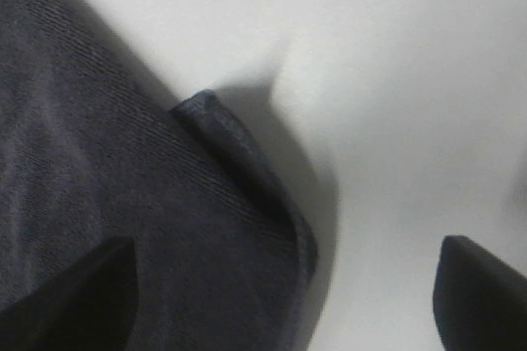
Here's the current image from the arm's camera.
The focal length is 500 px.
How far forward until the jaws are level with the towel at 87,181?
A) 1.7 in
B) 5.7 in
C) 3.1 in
C

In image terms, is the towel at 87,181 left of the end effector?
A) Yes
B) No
A

